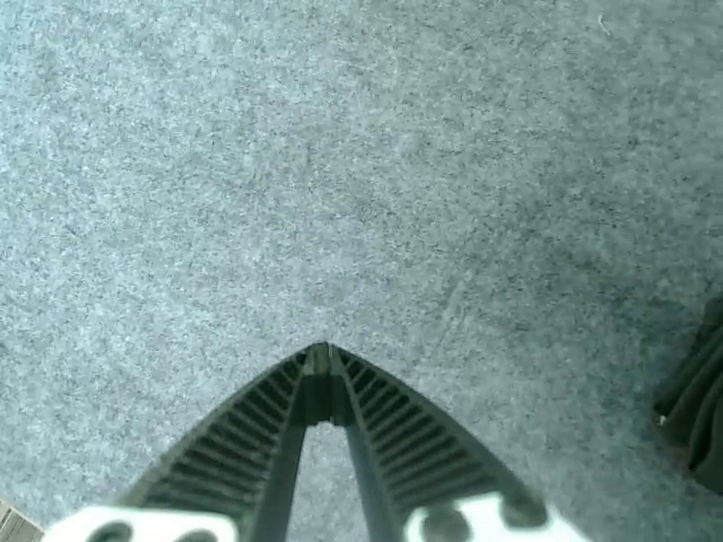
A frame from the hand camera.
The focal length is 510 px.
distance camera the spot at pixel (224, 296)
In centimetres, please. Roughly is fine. 30
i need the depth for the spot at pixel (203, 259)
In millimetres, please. 298
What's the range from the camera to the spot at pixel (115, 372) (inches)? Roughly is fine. 12
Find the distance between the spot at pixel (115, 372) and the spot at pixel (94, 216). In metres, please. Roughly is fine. 0.09
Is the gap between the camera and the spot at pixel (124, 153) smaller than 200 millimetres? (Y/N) N.
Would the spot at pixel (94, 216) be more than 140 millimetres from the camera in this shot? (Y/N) Y.
